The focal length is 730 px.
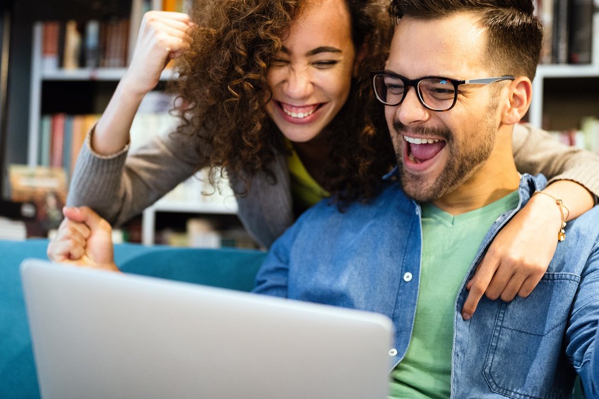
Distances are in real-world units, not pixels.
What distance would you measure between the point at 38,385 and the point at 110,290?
884 mm

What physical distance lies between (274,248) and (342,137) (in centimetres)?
26

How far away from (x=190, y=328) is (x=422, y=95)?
660 mm

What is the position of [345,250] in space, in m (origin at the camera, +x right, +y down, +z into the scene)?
(0.08, 0.09, 1.29)

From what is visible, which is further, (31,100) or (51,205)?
(31,100)

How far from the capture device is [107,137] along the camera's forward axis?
1.44m

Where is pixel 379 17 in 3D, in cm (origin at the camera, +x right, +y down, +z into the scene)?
(16, -35, 142)

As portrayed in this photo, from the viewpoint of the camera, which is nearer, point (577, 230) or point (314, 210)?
point (577, 230)

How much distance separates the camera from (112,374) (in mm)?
754

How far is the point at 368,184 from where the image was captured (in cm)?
139

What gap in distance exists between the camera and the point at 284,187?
59.5 inches

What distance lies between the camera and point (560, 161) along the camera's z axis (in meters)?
1.49

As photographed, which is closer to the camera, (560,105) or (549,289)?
(549,289)

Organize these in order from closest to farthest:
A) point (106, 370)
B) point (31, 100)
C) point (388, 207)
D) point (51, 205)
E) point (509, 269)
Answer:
1. point (106, 370)
2. point (509, 269)
3. point (388, 207)
4. point (51, 205)
5. point (31, 100)

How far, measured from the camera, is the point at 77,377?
0.79 m

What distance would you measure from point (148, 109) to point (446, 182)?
5.56ft

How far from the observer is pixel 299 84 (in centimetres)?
131

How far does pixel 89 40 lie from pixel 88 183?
1446 mm

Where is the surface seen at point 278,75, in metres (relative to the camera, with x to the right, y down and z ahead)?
(-0.04, -0.23, 1.34)

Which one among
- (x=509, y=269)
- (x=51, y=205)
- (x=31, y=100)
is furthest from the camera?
(x=31, y=100)

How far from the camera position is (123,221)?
5.13 feet

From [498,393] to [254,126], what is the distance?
0.65 meters

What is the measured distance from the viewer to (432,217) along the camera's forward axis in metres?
1.27
